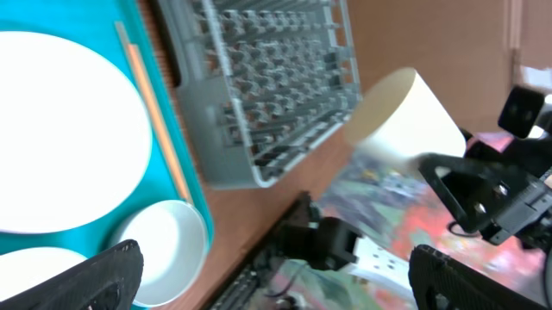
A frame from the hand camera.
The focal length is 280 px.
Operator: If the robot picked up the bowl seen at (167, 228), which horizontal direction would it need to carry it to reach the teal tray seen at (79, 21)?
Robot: left
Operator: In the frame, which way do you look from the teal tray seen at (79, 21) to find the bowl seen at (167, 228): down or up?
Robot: down
